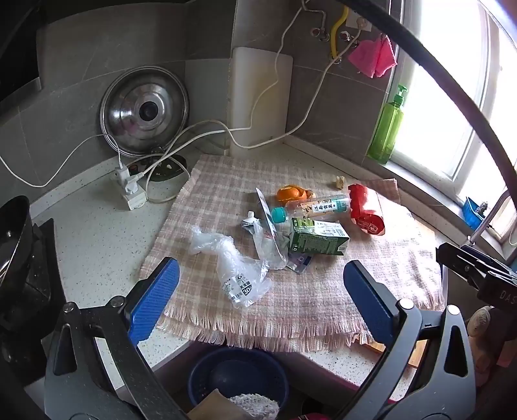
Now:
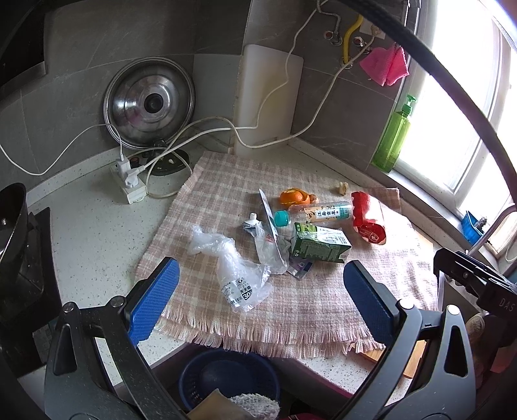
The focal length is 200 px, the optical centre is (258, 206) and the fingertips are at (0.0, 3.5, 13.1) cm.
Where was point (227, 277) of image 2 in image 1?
[227, 274]
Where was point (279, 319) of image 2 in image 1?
[281, 313]
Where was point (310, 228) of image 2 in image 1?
[307, 223]
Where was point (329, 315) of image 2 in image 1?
[331, 307]
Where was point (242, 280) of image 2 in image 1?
[241, 276]
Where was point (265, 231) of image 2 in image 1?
[263, 228]
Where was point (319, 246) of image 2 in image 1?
[317, 239]
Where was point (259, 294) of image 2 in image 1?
[259, 289]
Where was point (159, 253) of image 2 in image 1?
[161, 254]
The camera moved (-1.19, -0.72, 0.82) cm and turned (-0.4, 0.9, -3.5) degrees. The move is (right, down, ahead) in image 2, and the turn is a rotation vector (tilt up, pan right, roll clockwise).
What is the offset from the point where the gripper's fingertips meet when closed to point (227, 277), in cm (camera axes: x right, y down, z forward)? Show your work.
Same point in image 1: (227, 274)
Lens distortion: small
With the camera's turn undone = (227, 274) rotated by (0.4, -0.9, 3.5) degrees = (220, 271)
Parallax in x = 220 − 227 = -7 px, too small to triangulate
Depth by eye ≈ 28.3 cm
Right of the camera ≈ -4.5 cm
Down from the camera ≈ 10.6 cm
From the fingertips = (right, down, depth) − fingertips = (-4.5, 10.6, 28.3) − (0.0, 3.5, 13.1) = (-4.5, 7.1, 15.2) cm
Between the fingers? no
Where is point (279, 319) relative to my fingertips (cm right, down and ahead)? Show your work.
Same point in image 1: (281, 313)
Lens distortion: too large to triangulate
Depth by eye ≈ 27.5 cm
Right of the camera ≈ 3.4 cm
Down from the camera ≈ 17.6 cm
From the fingertips = (right, down, depth) − fingertips = (3.4, 17.6, 27.5) − (0.0, 3.5, 13.1) = (3.4, 14.1, 14.4) cm
Between the fingers? no
